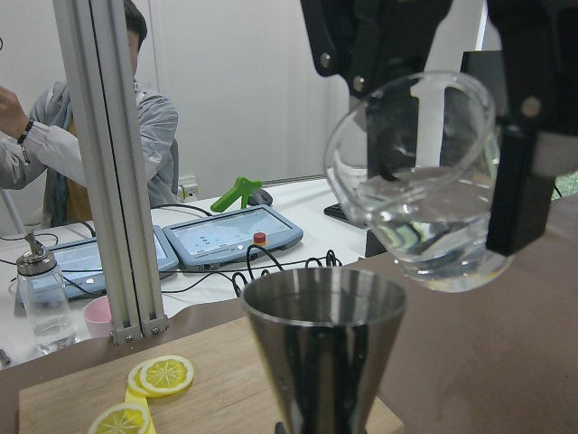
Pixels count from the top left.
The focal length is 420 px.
is pixel (121,232) behind the jigger at (325,343) depth-wise
Return a boolean. Answer: True
What distance separates pixel (264,305) from the camera? In cm, please. Tell me briefly. Answer: Somewhere near 13.4 cm.
Length of the straight line joining the jigger at (325,343) and pixel (553,79)? In cm, please. Tell me briefly. Answer: The distance is about 9.6 cm.
Q: distance between pixel (55,231) and pixel (264,305)? In cm, please. Tell me briefly. Answer: approx 114.0 cm
What is the depth value of pixel (55,231)? In cm, please. Tell me briefly. Answer: 110.0 cm.
Is pixel (411,32) nearer to the point the photo was taken from than pixel (558,87)? Return a boolean. Answer: False
Estimate the distance from the camera to pixel (388,191). In cm, please. Tell me briefly. Answer: Approximately 14.9 cm.
Let me know the depth of pixel (553,79). In cm, please. Tell me briefly. Answer: About 11.3 cm.
